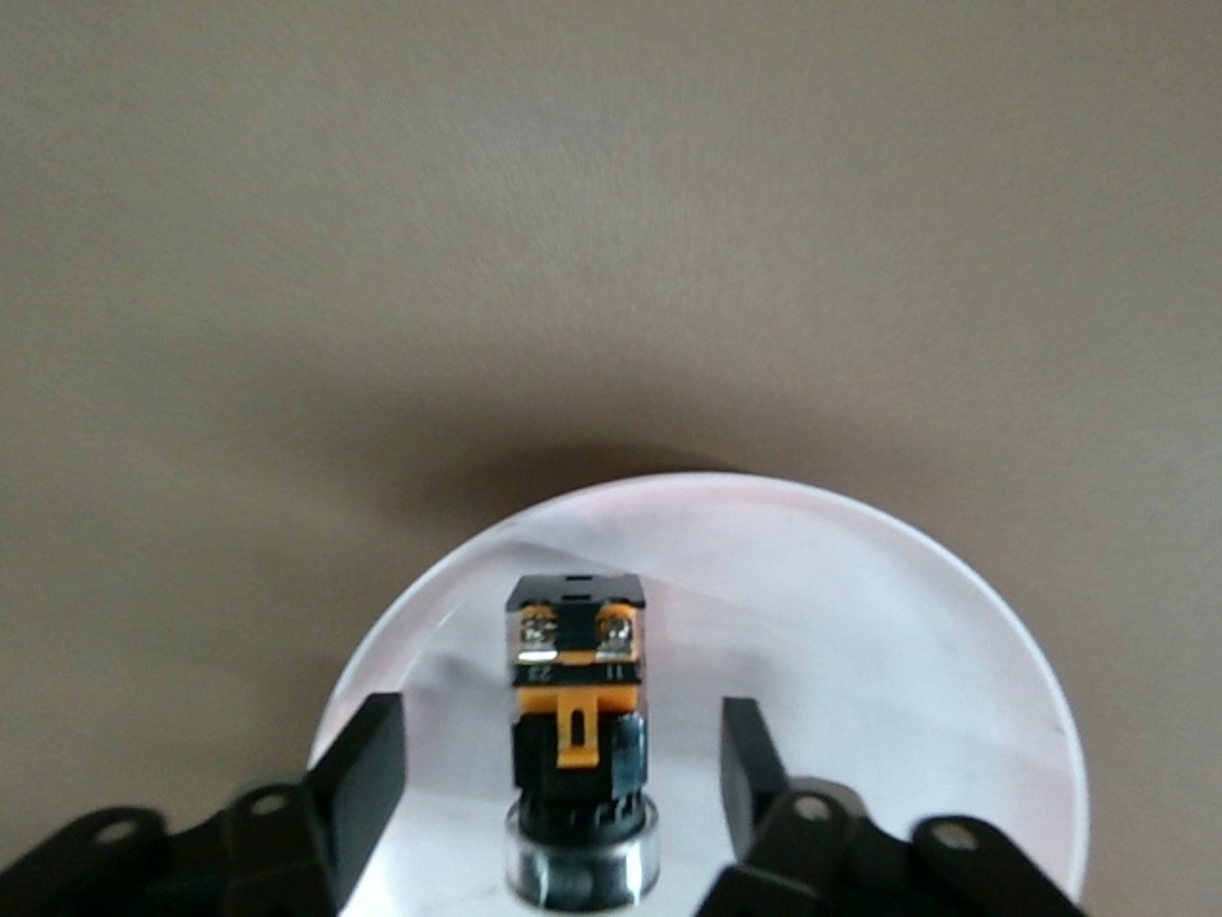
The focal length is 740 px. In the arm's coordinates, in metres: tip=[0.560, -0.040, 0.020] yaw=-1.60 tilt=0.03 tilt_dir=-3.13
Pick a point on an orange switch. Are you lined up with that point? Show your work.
Orange switch: at (575, 736)
Spot straight below the gripper: (566, 730)
Gap right in the picture ≈ 0.002 m
Gap up in the picture ≈ 0.003 m
Picture right, in the arm's axes = (cos(yaw), sin(yaw)) = (cos(-1.60), sin(-1.60)) = (-0.029, -1.000)
Picture up, in the arm's axes = (-sin(yaw), cos(yaw)) = (1.000, -0.029)
Move = gap right · picture right + gap up · picture up = 0.002 · (-0.029, -1.000) + 0.003 · (1.000, -0.029) = (0.003, -0.002) m
Goal = tip + move = (0.560, -0.040) + (0.003, -0.002) = (0.563, -0.042) m
Distance to move = √(0.003² + (-0.002)²) = 0.004 m
Lined up (within 0.02 m)? 0.004 < 0.02, so yes
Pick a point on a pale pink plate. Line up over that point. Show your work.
Pale pink plate: at (879, 648)
Spot straight below the gripper: (566, 730)
Gap right in the picture ≈ 0.076 m
Gap up in the picture ≈ 0.009 m
Picture right, in the arm's axes = (cos(yaw), sin(yaw)) = (cos(-1.60), sin(-1.60)) = (-0.029, -1.000)
Picture up, in the arm's axes = (-sin(yaw), cos(yaw)) = (1.000, -0.029)
Move = gap right · picture right + gap up · picture up = 0.076 · (-0.029, -1.000) + 0.009 · (1.000, -0.029) = (0.007, -0.076) m
Goal = tip + move = (0.560, -0.040) + (0.007, -0.076) = (0.567, -0.116) m
Distance to move = √(0.007² + (-0.076)²) = 0.076 m
Lined up to begin with (within 0.02 m)? 0.076 ≥ 0.02, so no
